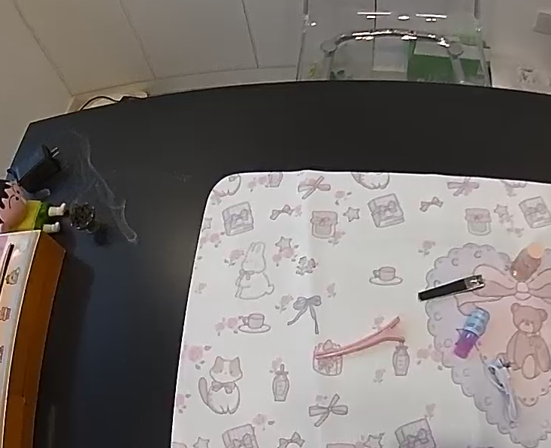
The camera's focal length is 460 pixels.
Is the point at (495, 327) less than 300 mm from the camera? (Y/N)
N
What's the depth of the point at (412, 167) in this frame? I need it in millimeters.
556 mm
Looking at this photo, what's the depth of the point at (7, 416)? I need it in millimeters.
466 mm
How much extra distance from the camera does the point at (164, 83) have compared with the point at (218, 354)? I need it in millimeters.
1432 mm
